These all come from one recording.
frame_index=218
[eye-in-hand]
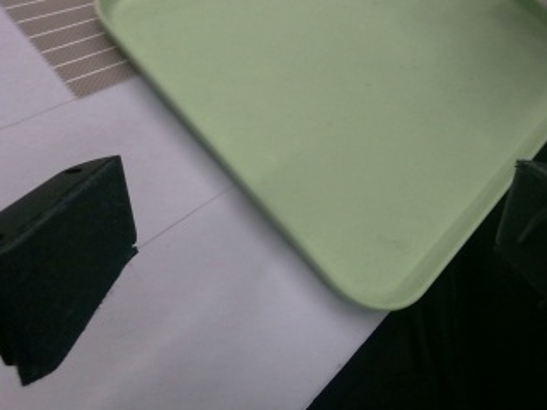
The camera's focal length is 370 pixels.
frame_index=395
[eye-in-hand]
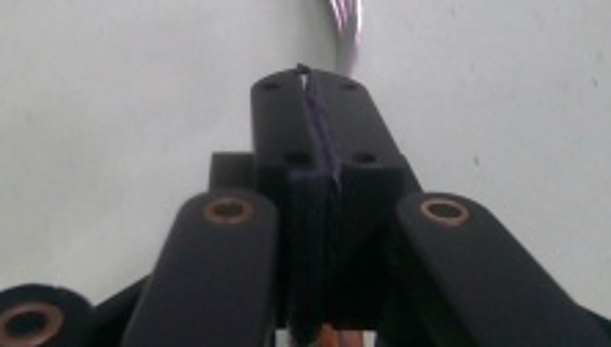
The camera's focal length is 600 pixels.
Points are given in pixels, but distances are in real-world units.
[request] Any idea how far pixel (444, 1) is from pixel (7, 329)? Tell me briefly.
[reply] Looks like 5.8 in.
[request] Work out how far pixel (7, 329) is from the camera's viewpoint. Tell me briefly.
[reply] Depth: 2.4 in.
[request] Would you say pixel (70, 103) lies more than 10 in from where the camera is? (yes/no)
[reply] no
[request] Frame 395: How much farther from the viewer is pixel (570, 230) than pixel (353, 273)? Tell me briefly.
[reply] Estimated 3.4 in.
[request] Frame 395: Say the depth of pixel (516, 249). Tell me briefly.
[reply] It's about 3.0 in away.
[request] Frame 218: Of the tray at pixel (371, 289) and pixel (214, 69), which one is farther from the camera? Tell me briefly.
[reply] I think pixel (214, 69).
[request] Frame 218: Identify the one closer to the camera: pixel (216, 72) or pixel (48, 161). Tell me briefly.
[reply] That would be pixel (48, 161).
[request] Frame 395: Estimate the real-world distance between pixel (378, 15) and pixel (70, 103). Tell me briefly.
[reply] Just about 3.3 in.
